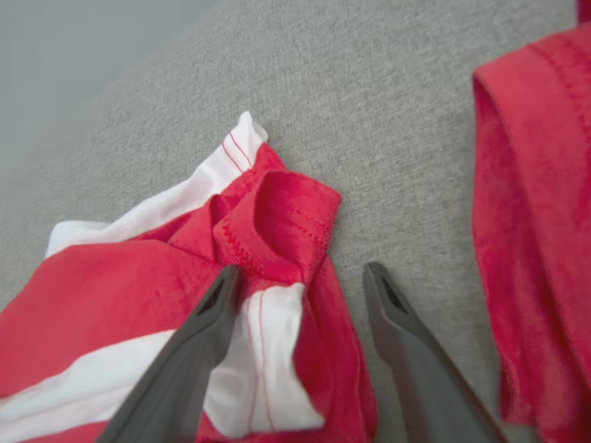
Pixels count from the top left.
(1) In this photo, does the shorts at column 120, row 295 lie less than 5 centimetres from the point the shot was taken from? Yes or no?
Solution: No.
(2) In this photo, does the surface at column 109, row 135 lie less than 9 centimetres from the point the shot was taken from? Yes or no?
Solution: No.
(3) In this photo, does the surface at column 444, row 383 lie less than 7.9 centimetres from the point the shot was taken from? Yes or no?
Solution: Yes.
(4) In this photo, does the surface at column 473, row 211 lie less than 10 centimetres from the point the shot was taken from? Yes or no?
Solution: Yes.
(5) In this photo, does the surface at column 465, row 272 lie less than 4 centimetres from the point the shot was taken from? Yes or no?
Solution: No.
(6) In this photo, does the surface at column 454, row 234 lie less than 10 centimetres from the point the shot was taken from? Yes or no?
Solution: Yes.
